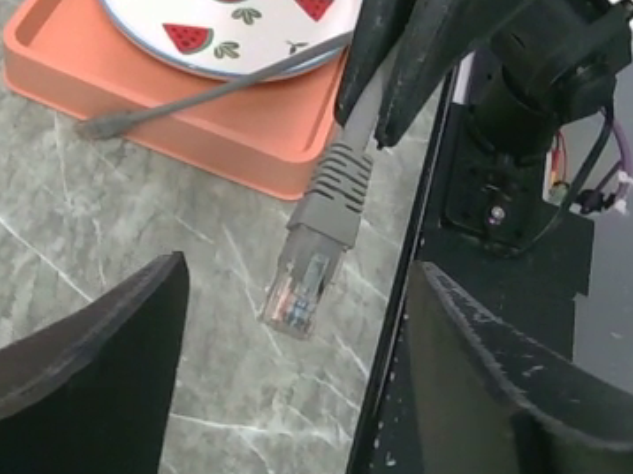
Grasp planning: width of the connector at (x=322, y=225)? A rough figure will do. Don't use digits.
Answer:
thirteen millimetres
I'd like the distance from the camera to the connector at (x=322, y=225). A rough figure will do. Don't use digits.
Answer:
one hundred forty-three millimetres
How long is the connector at (x=322, y=225) from one end to the other? A rough figure will do. Don't use digits.
Answer:
forty-three millimetres
